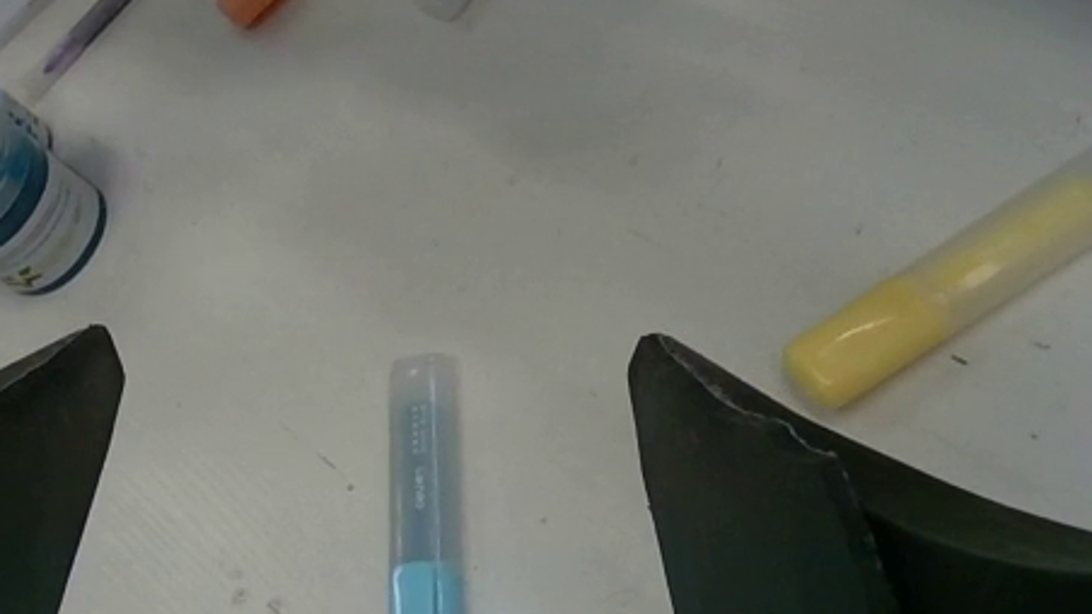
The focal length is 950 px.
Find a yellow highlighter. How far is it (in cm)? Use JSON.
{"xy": [979, 274], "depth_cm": 27.6}
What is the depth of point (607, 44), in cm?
38.3
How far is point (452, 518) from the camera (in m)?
0.313
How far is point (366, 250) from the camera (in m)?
0.385
